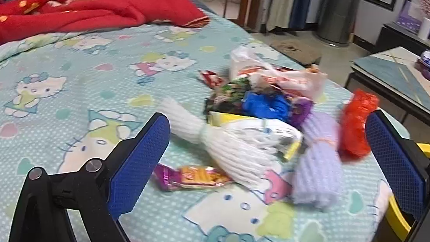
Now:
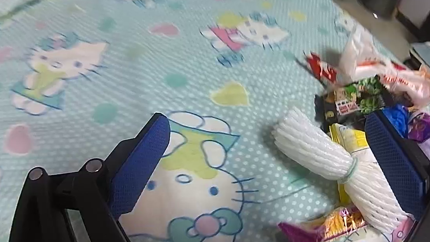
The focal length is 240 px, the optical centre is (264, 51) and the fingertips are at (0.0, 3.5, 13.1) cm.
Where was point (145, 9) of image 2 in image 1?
[92, 55]
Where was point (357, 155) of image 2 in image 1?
[220, 128]
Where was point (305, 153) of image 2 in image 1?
[172, 123]
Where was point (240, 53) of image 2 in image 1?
[153, 77]
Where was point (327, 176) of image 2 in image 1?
[189, 138]
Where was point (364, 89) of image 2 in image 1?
[237, 86]
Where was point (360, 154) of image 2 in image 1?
[224, 127]
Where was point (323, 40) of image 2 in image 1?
[225, 62]
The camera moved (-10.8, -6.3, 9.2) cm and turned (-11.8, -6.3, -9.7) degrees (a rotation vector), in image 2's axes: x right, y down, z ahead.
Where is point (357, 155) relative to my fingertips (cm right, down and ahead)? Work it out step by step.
Same point in image 1: (220, 128)
Lens distortion: too large to triangulate
Depth by eye ≈ 17.7 cm
Right of the camera ≈ 7.8 cm
Down from the camera ≈ 8.7 cm
From the fingertips = (right, down, depth) - fingertips = (7.8, 8.7, 17.7) - (0.0, 3.5, 13.1) = (7.8, 5.2, 4.6) cm
Between the fingers? no
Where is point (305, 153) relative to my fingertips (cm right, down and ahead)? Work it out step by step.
Same point in image 1: (172, 123)
Lens distortion: too large to triangulate
Depth by eye ≈ 16.7 cm
Right of the camera ≈ 3.1 cm
Down from the camera ≈ 7.6 cm
From the fingertips = (right, down, depth) - fingertips = (3.1, 7.6, 16.7) - (0.0, 3.5, 13.1) = (3.1, 4.1, 3.6) cm
Between the fingers? no
